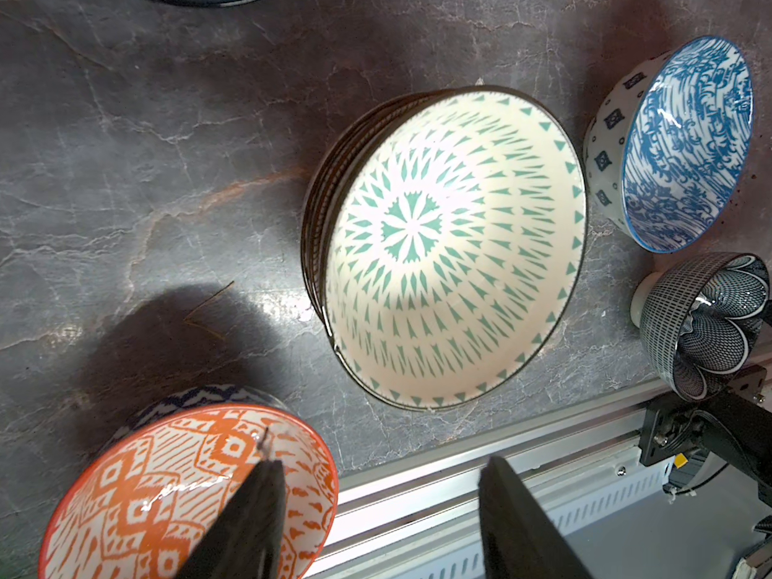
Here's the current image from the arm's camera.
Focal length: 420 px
1. what sideways move puts the gripper in line with the cream lattice bowl near (x=441, y=272) in cm?
About 3.0 cm to the right, I think.
2. how far in front of the tool tip is the blue-white floral bowl near (x=672, y=127), along the approach
I need it in cm.
23.2 cm ahead.
3. In the direction the fingers point, how far is the cream lattice bowl near (x=441, y=272) ahead of the jaws in cm?
Roughly 11.8 cm ahead of the tips.
4. tell me up or down in the wrist image to point at the blue-white floral bowl near (x=672, y=127)
Up, as the camera sees it.
5. Left/right offset of the blue-white floral bowl near (x=672, y=127) with respect to the end effector in cm?
It's 20.4 cm to the right.
